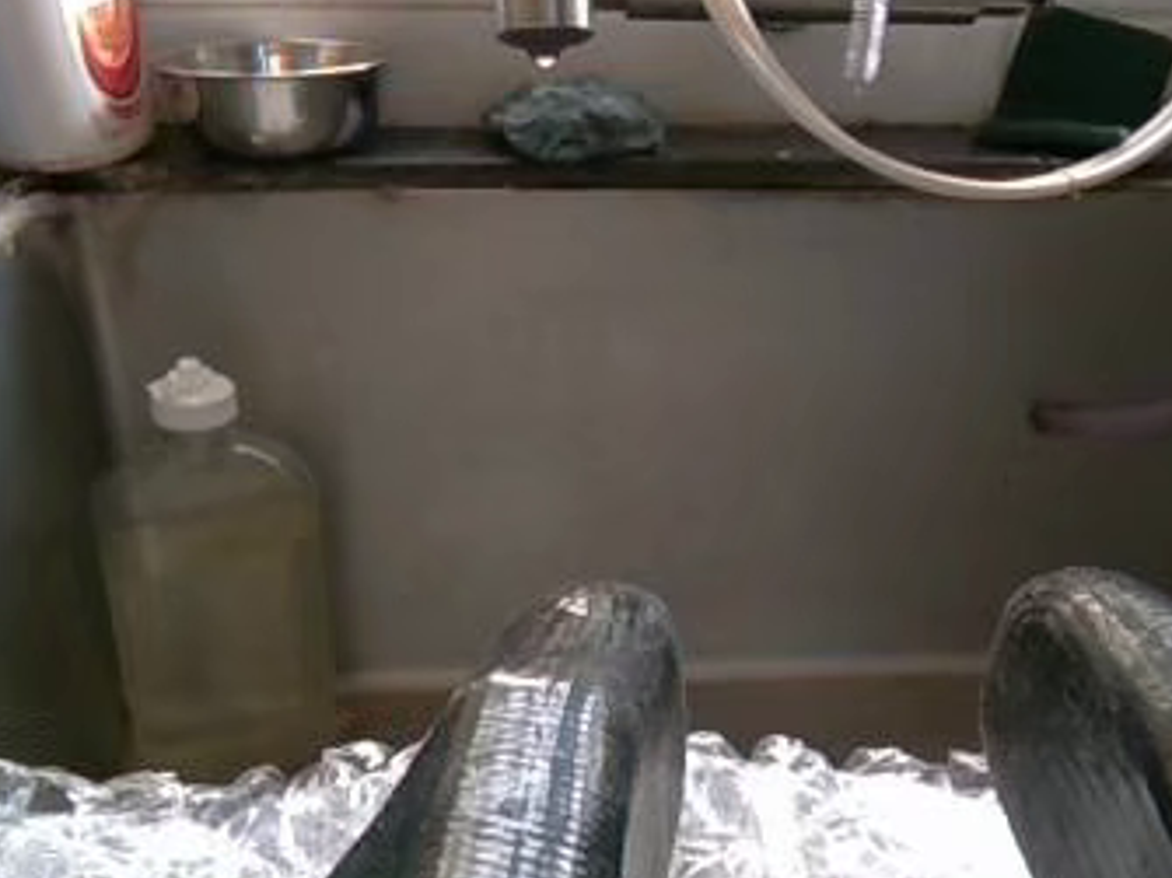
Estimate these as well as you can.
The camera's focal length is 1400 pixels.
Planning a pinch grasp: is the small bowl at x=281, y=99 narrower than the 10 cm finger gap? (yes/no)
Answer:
yes
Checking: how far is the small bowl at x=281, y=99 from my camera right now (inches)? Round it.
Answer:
20 in
